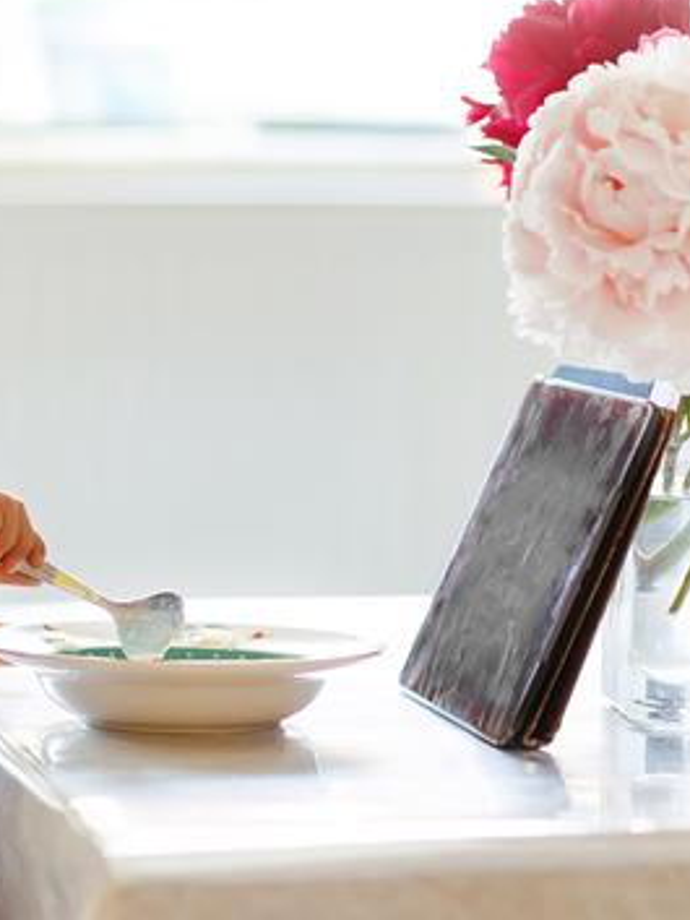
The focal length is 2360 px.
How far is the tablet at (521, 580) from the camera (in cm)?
121.7
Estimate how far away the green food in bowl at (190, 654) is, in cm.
136.3
